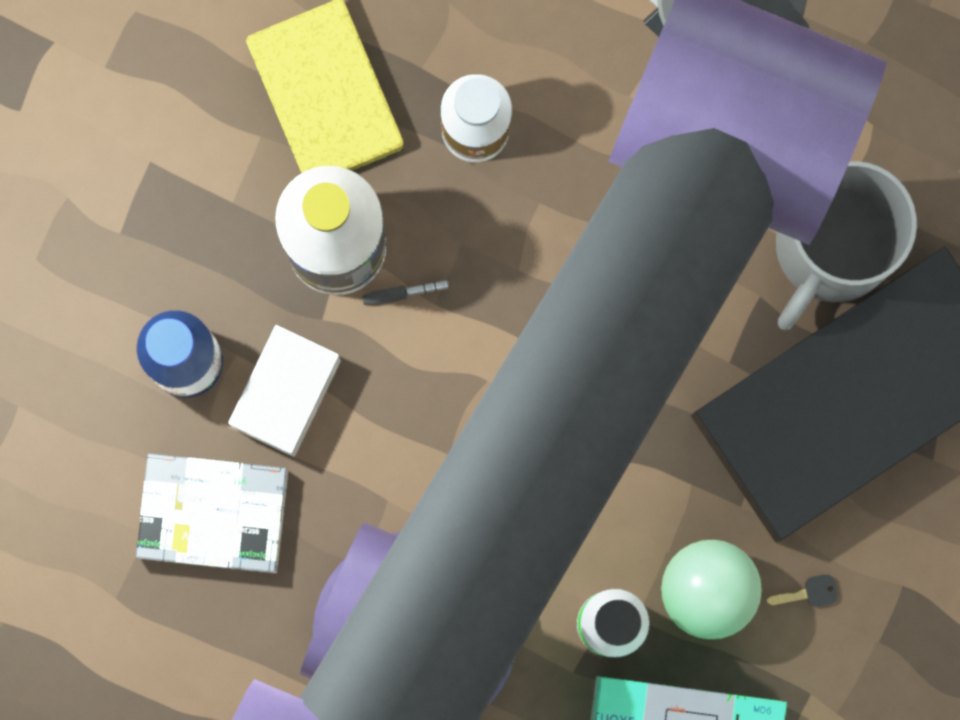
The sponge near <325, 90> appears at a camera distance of 2.2 m.
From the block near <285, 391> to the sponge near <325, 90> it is 0.2 m.
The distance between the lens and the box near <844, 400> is 2.2 m.
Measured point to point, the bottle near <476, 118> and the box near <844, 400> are 0.3 m apart.
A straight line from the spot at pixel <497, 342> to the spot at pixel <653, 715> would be 0.3 m long.
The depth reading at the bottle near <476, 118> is 2.1 m.
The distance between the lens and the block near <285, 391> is 2.2 m.
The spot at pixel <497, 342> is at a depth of 2.3 m.
